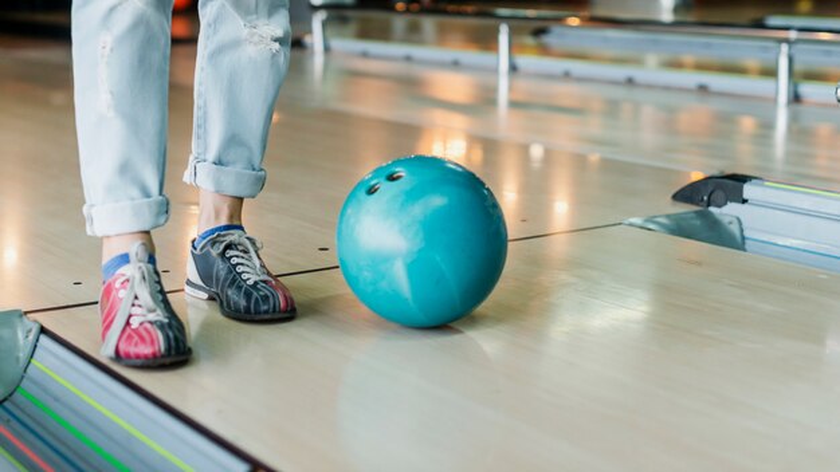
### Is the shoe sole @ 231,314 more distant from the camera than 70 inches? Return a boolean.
True

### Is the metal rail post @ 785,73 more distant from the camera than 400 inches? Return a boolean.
False

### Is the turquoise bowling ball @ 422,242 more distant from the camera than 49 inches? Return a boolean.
True

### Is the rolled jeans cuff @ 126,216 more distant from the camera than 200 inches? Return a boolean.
False

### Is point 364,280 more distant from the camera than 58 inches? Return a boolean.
True

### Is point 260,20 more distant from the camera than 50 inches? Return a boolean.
True

